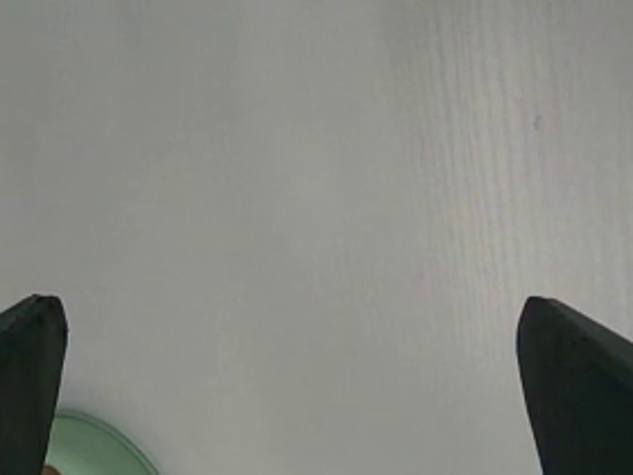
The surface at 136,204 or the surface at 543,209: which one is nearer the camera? the surface at 543,209
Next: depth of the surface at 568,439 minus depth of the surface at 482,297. roughly -16.8 centimetres
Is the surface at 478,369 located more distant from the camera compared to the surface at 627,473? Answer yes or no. yes
